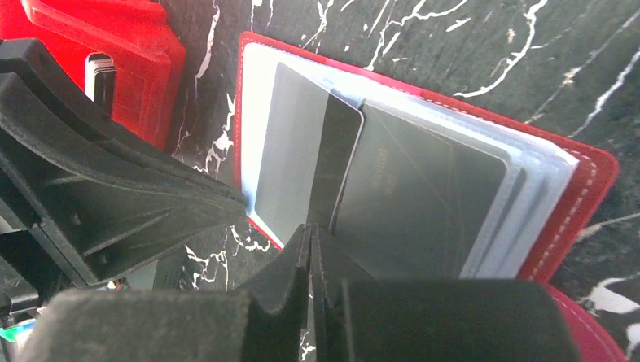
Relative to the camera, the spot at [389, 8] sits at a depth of 12 cm.
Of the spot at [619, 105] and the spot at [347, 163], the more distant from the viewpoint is the spot at [347, 163].
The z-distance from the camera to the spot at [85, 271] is 15 cm.
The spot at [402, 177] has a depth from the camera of 12 cm.
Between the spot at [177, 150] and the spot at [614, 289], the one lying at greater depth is the spot at [177, 150].
